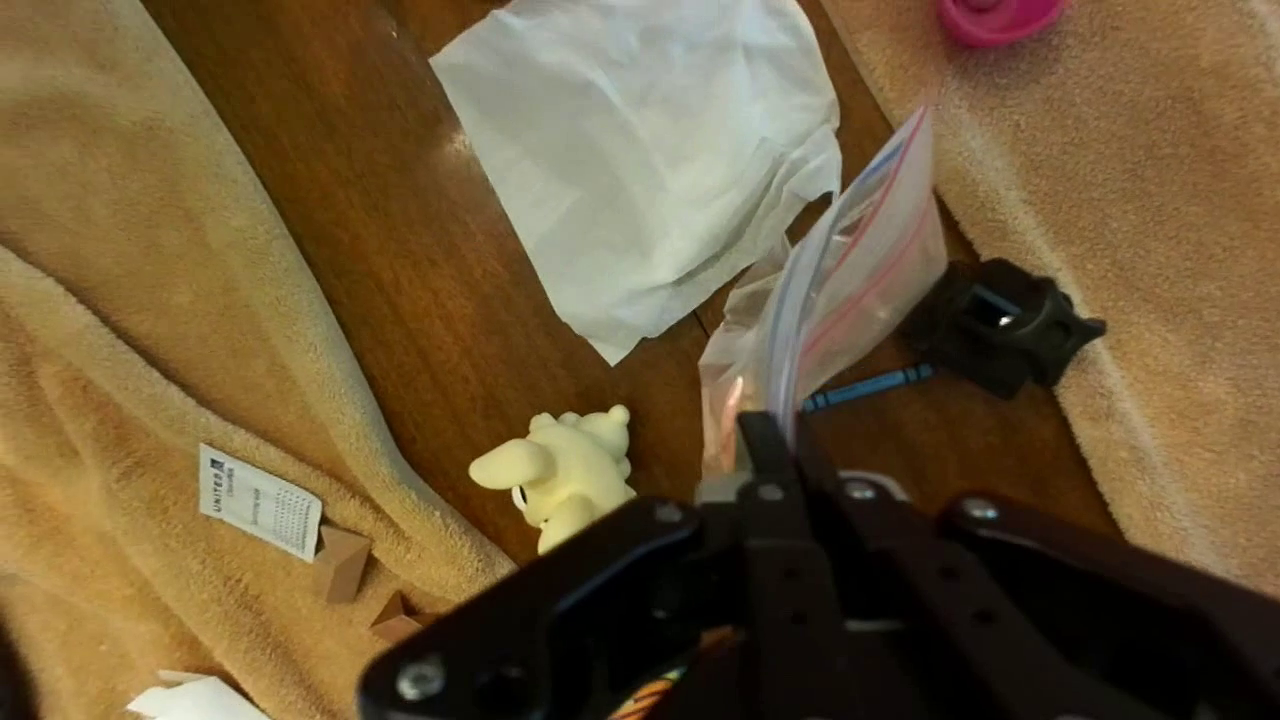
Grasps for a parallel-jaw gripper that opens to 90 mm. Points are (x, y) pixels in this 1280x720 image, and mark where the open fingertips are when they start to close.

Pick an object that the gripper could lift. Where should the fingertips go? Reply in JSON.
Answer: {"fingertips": [[378, 584], [417, 634]]}

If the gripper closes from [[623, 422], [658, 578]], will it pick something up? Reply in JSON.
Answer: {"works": false, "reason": "misses"}

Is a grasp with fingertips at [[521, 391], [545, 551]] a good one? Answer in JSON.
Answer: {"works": true}

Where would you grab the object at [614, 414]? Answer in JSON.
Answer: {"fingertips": [[476, 450], [593, 524]]}

